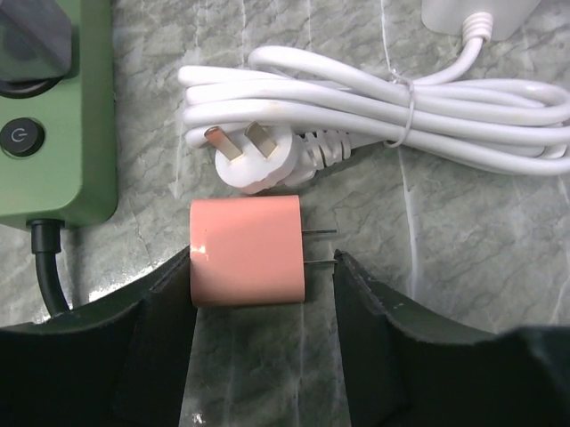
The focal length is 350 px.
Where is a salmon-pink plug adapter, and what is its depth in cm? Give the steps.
Pixel: (246, 240)
Opposite edges: (190, 253), (302, 249)
Apparent size = sqrt((302 - 190)^2 + (253 - 249)^2) = 112 px
Physical size ≈ 4.1 cm
Distance from the camera = focal length * physical size / apparent size = 350 * 4.1 / 112 = 12.8 cm
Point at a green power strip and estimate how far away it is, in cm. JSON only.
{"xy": [66, 182], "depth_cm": 13.0}
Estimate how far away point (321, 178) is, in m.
0.163
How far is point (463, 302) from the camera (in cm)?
15.3
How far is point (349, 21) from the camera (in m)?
0.182
